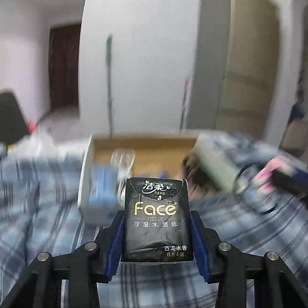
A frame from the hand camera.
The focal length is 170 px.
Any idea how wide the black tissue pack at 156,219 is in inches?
approximately 1.7 inches
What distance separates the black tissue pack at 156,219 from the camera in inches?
approximately 4.2 inches
